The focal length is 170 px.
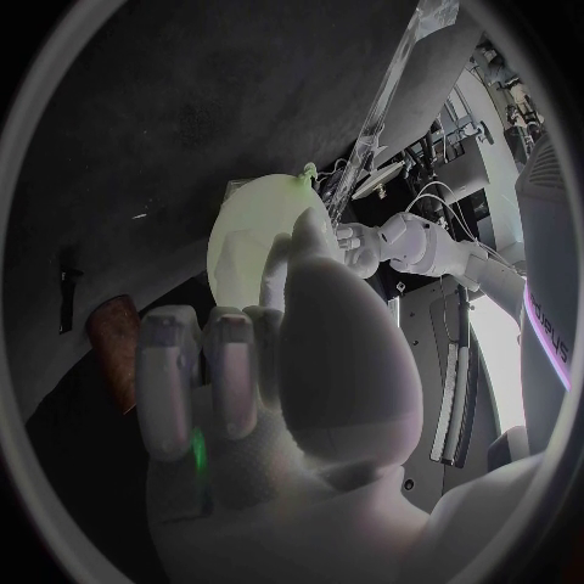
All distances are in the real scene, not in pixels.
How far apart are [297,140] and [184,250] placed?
20.0 cm

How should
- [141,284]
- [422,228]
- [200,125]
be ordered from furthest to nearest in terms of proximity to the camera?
[422,228], [141,284], [200,125]

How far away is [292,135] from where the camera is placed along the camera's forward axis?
0.498 feet

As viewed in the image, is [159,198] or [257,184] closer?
[159,198]

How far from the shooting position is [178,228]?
0.164 meters

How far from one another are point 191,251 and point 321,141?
242 mm

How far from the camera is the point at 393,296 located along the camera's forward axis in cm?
234.1

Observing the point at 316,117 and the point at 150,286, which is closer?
the point at 316,117

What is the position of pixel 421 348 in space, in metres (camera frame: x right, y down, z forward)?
(1.495, 0.511, 1.423)

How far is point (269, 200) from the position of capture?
14.5 centimetres

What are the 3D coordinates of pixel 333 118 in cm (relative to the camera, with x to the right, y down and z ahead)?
(5.7, -17.0, 15.3)

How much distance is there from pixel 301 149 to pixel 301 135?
2.8cm

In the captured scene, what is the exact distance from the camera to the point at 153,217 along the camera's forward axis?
0.387ft

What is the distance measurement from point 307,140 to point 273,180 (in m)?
0.083

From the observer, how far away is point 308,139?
0.173 meters

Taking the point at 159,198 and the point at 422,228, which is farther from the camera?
the point at 422,228

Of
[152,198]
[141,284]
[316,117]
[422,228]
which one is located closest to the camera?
[152,198]

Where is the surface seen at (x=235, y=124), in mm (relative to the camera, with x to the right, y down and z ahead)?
(-40, -104, 98)

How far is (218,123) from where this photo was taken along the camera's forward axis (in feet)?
0.288

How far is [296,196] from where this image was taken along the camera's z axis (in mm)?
141

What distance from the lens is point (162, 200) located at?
0.363 ft

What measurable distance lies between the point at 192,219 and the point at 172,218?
0.033m
